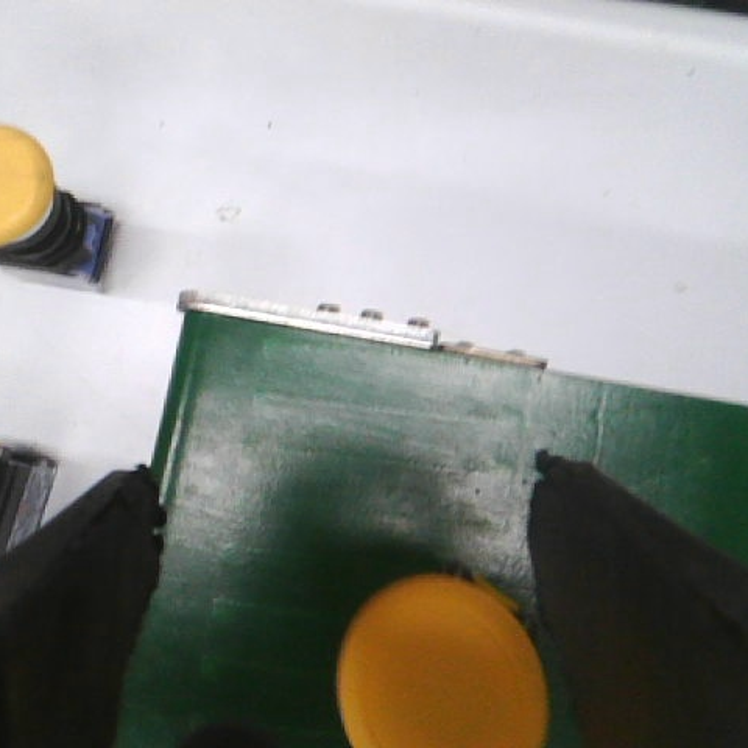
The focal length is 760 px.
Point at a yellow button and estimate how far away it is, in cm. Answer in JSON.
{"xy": [440, 669], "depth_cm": 14.7}
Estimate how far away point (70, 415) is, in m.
0.295
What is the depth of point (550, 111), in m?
0.316
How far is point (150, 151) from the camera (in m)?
0.314
